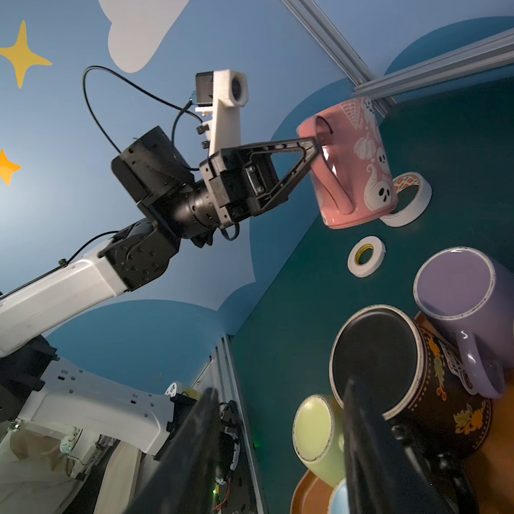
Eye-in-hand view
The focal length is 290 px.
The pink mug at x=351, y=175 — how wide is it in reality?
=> 7.7 centimeters
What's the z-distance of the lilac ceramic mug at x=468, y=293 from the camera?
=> 25.9 centimeters
